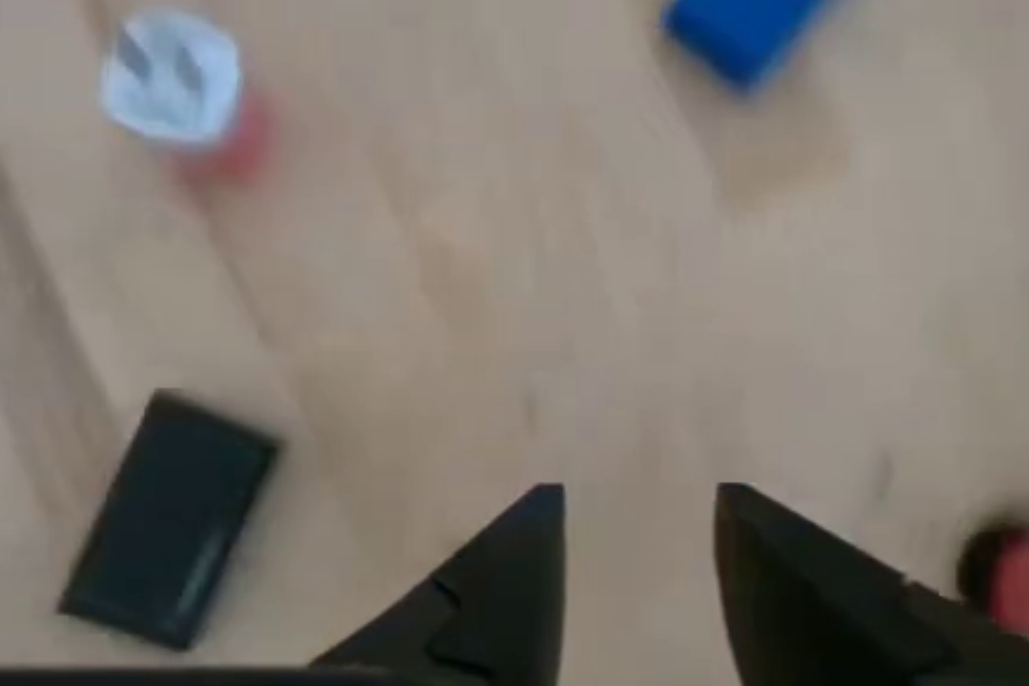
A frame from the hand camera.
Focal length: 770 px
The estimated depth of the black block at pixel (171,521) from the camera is 19.9 cm.
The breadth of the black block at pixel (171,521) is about 3.4 cm.
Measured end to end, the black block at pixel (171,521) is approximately 6.1 cm.
